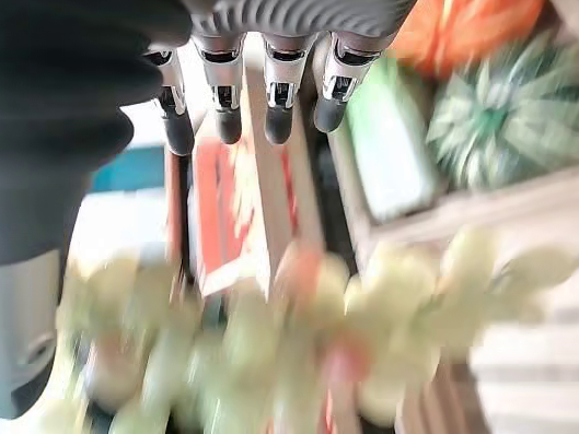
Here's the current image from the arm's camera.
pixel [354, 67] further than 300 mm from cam nope
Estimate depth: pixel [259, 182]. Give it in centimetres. 57.7 cm
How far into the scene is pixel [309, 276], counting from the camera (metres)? 0.118 m
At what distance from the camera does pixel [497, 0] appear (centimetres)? 47.4 cm
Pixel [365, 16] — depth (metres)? 0.083 m
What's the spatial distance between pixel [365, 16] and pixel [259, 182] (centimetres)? 49.9 cm
